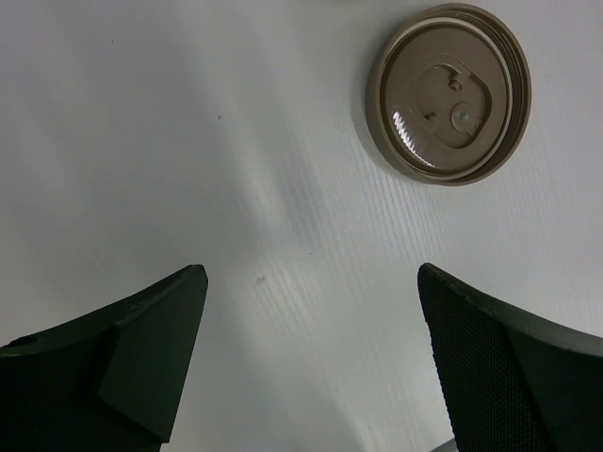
Depth reading at the spot at (299,213)? Roughly is fine.
Answer:
approx. 10 inches
The spot at (164,362) — depth? Roughly is fine.
Answer:
approx. 4 inches
If I'm looking through this camera, how far away is the spot at (514,362)? Roughly is fine.
Answer:
approx. 3 inches
which one is more distant the spot at (116,284) or the spot at (487,375)
Answer:
the spot at (116,284)
How far does the camera sit from the spot at (382,64)? Roughly is fine.
Answer:
approx. 9 inches
More than 4.7 inches between the camera and the spot at (440,124)? (yes/no)
Answer:
yes
